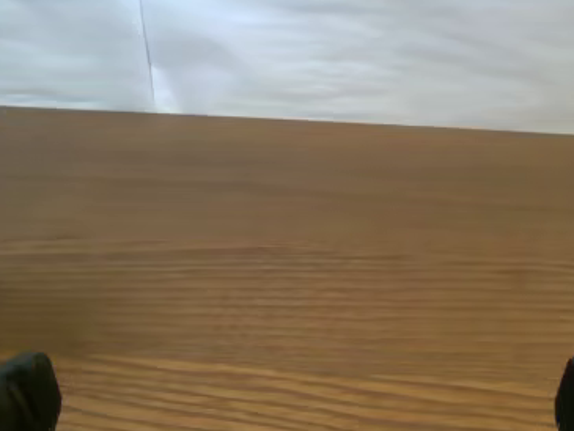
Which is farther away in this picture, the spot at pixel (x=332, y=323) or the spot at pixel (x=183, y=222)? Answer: spot at pixel (x=183, y=222)
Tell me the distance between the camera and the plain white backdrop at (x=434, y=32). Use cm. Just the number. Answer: 56.4
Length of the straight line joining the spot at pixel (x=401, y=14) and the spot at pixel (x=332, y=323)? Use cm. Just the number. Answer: 37.2
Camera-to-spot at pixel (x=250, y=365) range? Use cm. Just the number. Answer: 31.7
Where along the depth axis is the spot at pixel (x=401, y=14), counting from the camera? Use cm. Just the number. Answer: 55.9
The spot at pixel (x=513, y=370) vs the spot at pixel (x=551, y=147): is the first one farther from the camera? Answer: No
